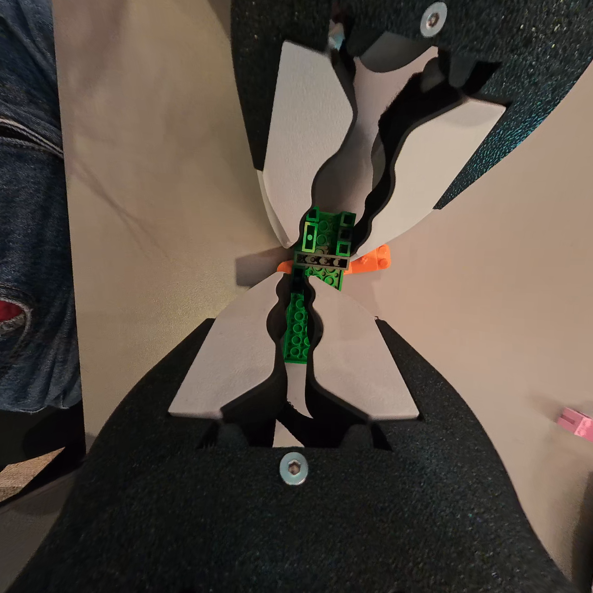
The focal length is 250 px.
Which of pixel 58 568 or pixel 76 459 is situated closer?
pixel 58 568

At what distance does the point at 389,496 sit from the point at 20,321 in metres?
0.250

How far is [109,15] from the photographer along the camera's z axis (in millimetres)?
126

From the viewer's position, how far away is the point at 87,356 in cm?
15.7

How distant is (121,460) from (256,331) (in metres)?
0.048

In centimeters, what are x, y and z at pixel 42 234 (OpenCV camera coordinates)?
(-17.9, -4.4, 17.5)

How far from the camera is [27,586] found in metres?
0.039

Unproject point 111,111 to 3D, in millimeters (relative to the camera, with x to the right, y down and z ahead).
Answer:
(-100, -100, 134)

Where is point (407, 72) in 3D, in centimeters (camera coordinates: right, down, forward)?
(6.6, -13.3, 14.8)

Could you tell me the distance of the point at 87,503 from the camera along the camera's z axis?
0.156ft

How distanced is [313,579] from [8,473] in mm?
1397

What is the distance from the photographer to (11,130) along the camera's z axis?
0.519 feet

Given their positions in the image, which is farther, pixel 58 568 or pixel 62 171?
pixel 62 171

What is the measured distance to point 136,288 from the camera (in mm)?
153

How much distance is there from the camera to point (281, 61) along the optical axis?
0.071 meters

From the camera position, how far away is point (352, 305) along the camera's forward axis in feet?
0.337

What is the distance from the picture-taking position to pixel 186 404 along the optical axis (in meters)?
0.065

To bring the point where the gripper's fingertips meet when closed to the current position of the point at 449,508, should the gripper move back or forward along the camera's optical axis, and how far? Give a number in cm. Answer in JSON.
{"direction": "back", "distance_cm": 9.9}

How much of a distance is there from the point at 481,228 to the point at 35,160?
305mm

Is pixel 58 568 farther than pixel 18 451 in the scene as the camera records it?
No

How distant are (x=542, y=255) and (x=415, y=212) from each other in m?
0.145

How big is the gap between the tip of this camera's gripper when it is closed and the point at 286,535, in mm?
113

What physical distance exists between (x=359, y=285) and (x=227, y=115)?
0.424ft

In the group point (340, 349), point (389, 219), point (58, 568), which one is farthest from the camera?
point (389, 219)

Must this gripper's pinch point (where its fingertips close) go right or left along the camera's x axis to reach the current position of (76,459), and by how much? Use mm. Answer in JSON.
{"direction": "left", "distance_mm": 317}

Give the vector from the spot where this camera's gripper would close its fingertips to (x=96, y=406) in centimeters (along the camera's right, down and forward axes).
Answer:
(-13.2, 8.2, 2.1)

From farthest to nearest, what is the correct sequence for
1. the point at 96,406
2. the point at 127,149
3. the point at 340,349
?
the point at 96,406, the point at 127,149, the point at 340,349
